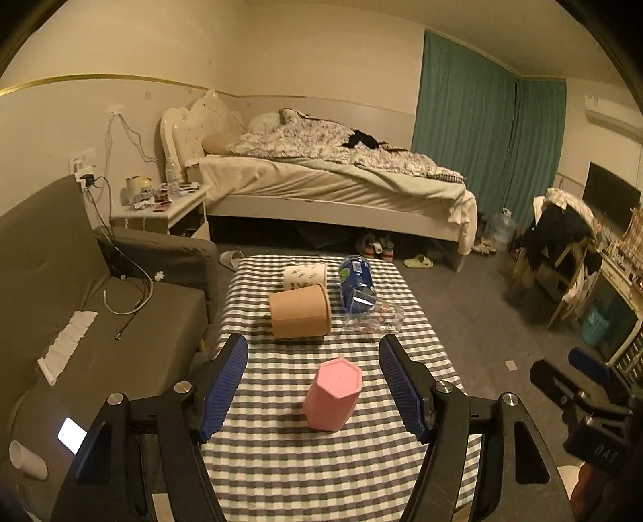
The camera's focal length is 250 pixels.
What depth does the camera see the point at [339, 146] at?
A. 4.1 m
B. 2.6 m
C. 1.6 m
C
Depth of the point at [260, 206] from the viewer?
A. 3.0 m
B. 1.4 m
B
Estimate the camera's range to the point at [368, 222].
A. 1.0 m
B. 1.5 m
B
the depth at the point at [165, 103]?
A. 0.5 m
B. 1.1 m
B
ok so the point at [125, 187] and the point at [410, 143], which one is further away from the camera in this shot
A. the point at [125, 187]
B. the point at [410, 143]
B
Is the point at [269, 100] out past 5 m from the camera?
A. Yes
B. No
B
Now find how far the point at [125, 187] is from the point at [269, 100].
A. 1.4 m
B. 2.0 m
B
